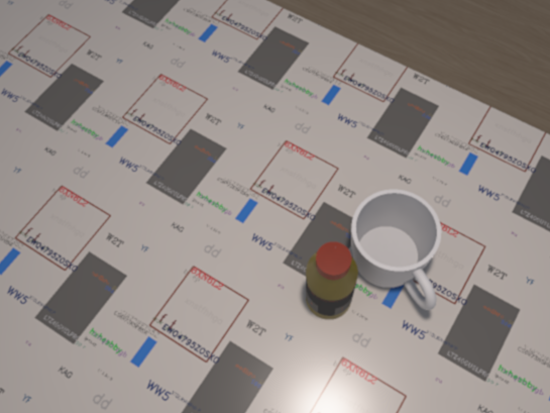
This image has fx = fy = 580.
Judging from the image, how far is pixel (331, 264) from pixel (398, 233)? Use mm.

149 millimeters.

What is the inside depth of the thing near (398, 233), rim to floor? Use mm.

64 millimeters.

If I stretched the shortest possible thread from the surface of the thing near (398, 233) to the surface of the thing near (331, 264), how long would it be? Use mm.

11 millimeters.

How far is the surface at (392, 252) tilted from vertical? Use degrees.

90 deg.

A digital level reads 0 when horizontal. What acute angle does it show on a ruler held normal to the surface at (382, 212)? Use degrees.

6 deg.

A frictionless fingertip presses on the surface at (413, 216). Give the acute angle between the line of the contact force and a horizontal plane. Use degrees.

6 deg.

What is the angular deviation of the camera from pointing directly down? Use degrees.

26 deg.

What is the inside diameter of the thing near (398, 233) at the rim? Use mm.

76 millimeters.

